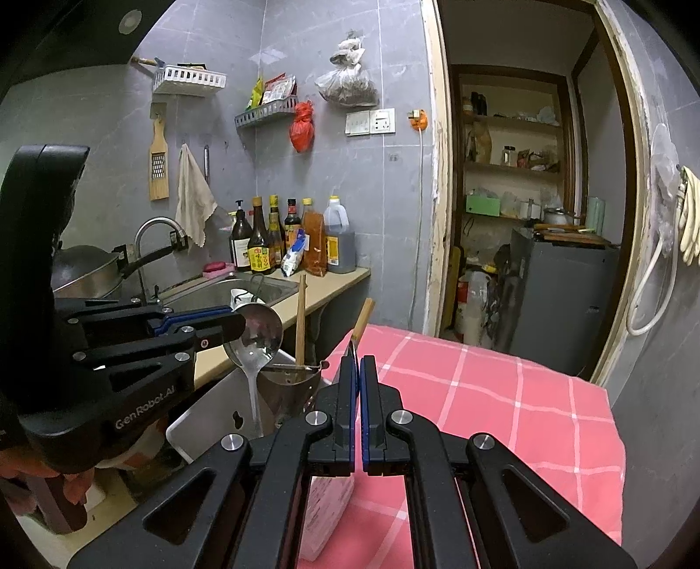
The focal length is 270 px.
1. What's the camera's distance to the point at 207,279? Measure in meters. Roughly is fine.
Roughly 0.87 m
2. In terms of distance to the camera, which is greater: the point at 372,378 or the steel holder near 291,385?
The steel holder near 291,385
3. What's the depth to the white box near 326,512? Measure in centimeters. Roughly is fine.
Roughly 16 cm
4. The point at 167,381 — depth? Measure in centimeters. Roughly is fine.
Roughly 8 cm
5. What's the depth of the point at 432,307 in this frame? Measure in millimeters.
Roughly 886 mm
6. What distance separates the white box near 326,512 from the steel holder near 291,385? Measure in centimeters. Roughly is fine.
Roughly 11 cm
